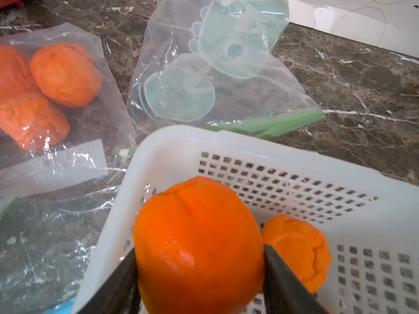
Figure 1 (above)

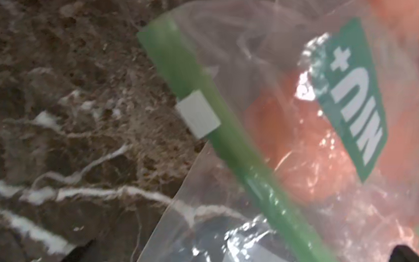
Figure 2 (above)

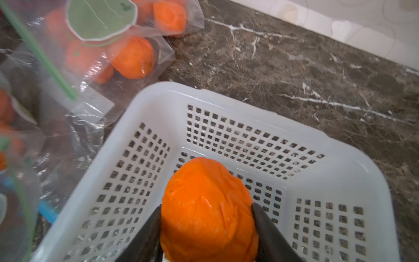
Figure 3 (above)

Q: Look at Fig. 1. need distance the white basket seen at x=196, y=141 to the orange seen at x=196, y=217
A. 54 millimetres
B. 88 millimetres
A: B
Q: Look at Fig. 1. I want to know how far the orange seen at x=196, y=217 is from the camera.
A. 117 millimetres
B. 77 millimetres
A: B
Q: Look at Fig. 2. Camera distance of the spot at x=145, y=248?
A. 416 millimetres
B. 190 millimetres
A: B
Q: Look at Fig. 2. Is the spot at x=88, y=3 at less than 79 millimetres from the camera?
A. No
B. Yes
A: A
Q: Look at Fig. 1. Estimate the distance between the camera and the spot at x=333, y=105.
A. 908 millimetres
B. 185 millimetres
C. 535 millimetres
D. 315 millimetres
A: D
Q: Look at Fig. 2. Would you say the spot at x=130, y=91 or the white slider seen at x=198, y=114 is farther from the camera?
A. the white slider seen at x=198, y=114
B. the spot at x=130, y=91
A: B
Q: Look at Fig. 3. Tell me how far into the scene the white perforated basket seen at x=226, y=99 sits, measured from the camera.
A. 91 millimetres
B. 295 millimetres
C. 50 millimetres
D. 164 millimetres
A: D
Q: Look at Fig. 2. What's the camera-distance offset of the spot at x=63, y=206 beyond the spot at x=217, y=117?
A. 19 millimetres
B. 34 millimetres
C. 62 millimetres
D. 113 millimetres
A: C
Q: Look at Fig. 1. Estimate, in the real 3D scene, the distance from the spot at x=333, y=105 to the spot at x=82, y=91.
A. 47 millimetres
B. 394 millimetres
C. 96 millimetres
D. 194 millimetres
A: B
